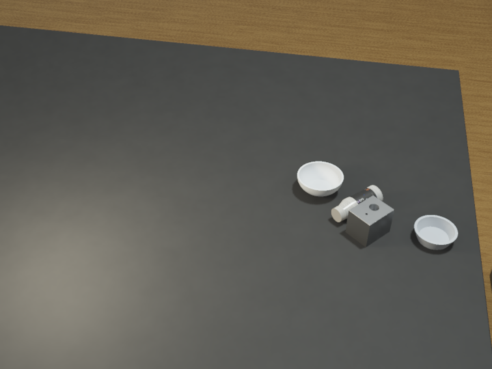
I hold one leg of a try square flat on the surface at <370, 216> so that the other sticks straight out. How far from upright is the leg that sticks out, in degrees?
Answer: 1 degree
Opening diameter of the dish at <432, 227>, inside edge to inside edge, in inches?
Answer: 2.9 in
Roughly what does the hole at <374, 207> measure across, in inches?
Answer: 0.8 in
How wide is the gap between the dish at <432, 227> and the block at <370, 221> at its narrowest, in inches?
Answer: 1.7 in
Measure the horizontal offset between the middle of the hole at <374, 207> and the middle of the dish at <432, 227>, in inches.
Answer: 4.9 in
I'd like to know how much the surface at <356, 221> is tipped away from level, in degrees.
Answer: 90 degrees
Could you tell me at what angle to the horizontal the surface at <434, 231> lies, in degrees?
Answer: 0 degrees
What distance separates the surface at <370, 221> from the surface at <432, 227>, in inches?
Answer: 6.0 in
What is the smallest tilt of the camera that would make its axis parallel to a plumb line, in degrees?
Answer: 50 degrees
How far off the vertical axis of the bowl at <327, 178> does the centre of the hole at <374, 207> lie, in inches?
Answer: 6.1 in
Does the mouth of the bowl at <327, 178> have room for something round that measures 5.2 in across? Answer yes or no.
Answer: no
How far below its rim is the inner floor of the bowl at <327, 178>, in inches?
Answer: 1.3 in
